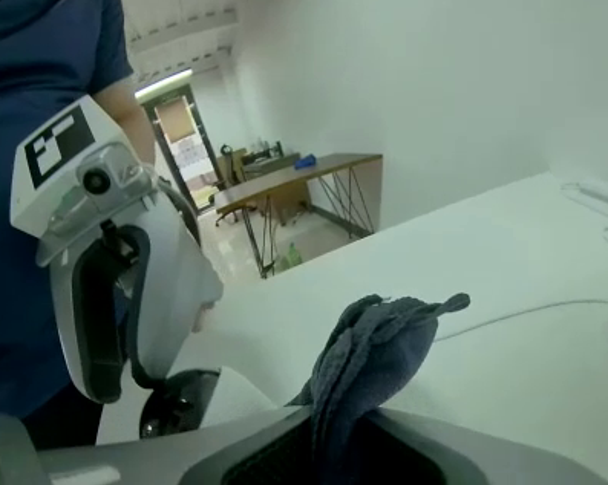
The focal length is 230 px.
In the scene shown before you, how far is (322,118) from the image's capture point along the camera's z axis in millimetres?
1844

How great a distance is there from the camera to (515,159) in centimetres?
61.6

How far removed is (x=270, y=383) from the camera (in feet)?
0.65

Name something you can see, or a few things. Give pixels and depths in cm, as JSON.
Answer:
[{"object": "cloth", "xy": [360, 367], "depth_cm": 8.1}]

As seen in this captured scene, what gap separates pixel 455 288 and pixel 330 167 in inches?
52.57

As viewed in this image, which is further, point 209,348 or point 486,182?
point 486,182

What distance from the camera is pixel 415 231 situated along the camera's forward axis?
0.37 meters

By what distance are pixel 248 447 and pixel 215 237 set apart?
3.58m

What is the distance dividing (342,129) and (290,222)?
168.5cm

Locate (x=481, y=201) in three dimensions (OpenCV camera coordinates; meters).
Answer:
(0.372, -0.107, 0.419)

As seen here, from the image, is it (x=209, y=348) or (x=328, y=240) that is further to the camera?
(x=328, y=240)

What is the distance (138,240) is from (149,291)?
0.04 metres

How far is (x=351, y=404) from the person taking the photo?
0.245 ft

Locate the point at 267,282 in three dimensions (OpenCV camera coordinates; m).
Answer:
(-0.059, 0.061, 0.362)

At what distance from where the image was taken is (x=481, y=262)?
0.26m

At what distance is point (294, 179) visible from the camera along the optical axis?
1390 millimetres

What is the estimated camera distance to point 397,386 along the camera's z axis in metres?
0.08

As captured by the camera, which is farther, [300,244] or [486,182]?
[300,244]
